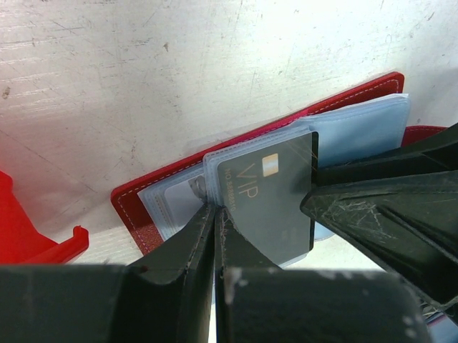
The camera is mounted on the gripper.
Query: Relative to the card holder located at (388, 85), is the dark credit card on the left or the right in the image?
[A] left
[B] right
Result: [A] left
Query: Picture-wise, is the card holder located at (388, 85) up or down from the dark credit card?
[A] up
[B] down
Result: [A] up
